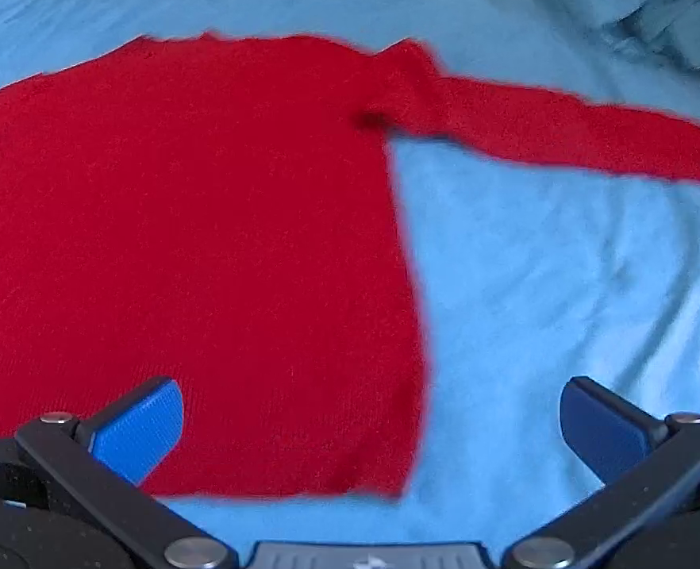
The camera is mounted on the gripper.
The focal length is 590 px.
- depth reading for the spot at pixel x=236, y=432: 282mm.
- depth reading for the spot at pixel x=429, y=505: 256mm.
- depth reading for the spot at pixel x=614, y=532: 62mm.
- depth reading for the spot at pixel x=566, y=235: 387mm.
